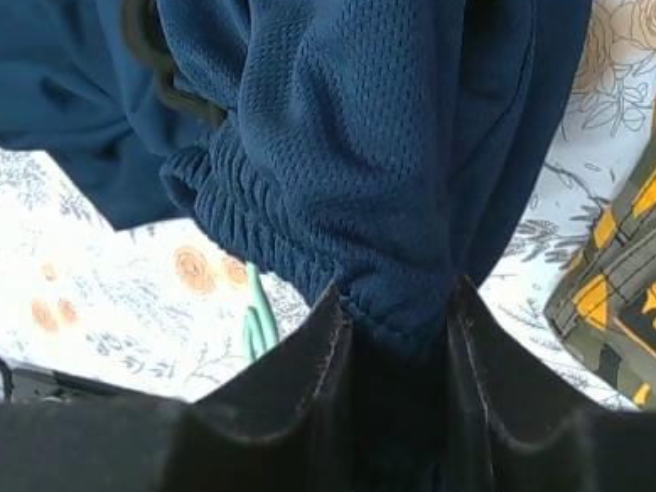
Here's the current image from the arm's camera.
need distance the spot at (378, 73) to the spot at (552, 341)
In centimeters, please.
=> 23.7 centimeters
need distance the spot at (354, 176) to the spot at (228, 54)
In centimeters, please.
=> 7.0 centimeters
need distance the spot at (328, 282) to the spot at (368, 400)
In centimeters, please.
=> 2.4 centimeters
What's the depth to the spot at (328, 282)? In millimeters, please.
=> 132 millimeters
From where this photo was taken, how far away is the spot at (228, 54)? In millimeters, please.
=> 170 millimeters
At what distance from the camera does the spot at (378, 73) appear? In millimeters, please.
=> 118 millimeters
